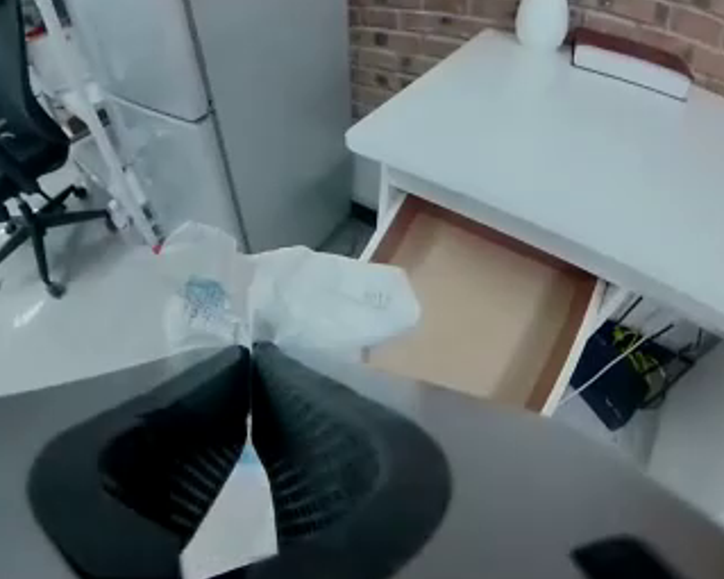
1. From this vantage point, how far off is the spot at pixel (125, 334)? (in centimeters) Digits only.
103.3
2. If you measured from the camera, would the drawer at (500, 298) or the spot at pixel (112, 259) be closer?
drawer at (500, 298)
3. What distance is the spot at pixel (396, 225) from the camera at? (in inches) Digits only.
21.4
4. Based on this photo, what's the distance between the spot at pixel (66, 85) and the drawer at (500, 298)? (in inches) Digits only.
59.8
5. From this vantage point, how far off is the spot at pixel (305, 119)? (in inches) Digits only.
32.6
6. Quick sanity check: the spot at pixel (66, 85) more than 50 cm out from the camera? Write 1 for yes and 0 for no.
1
